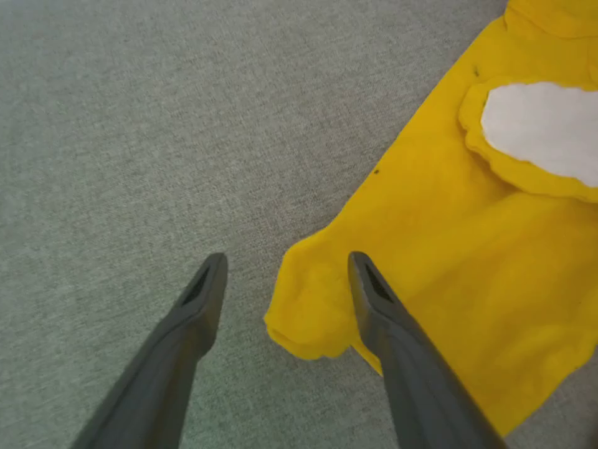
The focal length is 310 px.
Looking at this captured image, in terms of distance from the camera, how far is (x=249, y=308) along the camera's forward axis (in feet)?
0.371

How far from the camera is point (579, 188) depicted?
11.1 cm

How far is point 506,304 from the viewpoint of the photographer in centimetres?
11.0

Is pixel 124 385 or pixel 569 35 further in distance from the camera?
pixel 569 35

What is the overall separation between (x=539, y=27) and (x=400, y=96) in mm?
91

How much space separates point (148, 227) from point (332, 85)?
4.16 inches

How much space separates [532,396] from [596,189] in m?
0.079

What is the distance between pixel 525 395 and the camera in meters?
0.099

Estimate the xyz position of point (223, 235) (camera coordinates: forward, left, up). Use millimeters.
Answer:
(121, 30, -5)

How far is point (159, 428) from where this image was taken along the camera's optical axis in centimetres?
5.8

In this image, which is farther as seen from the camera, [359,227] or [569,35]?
[569,35]

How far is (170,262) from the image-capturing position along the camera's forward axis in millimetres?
118

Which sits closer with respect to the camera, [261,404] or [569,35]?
[261,404]

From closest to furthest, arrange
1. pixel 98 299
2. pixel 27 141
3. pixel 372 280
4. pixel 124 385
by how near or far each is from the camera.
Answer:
pixel 124 385
pixel 372 280
pixel 98 299
pixel 27 141

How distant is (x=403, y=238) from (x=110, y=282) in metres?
0.113

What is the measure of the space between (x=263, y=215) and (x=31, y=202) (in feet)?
0.324

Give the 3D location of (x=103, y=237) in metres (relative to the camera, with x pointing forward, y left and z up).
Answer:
(0.121, 0.078, -0.005)

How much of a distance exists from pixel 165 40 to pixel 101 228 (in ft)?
0.349

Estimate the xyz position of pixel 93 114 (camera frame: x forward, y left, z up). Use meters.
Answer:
(0.141, 0.097, 0.052)

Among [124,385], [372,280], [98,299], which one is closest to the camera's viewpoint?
[124,385]

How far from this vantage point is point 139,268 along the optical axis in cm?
11.7

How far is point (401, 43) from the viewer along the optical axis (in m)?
0.158

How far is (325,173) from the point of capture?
13.1 cm
